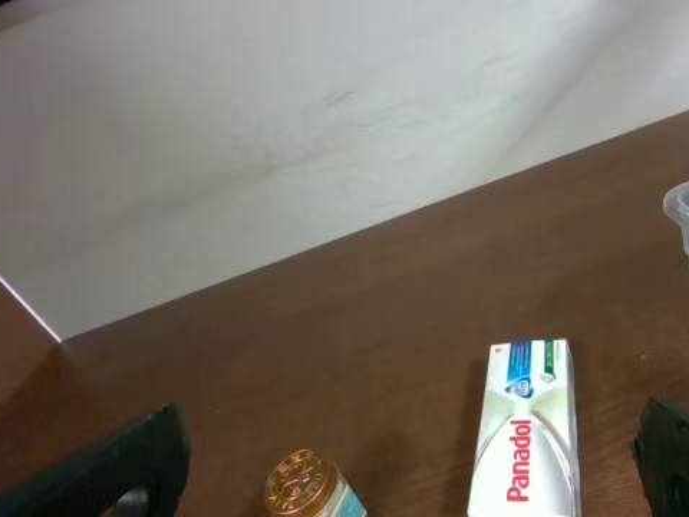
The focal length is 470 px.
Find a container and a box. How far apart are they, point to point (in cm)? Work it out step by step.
Container: at (307, 490), depth: about 22.8 cm
Box: at (524, 471), depth: about 23.4 cm
Offset in the image plane: about 10.8 cm
Depth offset = 23.4 - 22.8 = 0.6 cm
Straight-line distance = sqrt(offset in the image plane^2 + depth offset^2) = sqrt(10.8^2 + 0.6^2) = 10.8 cm
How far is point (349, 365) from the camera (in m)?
0.398
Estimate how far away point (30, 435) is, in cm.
48.2
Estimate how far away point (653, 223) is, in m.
0.421
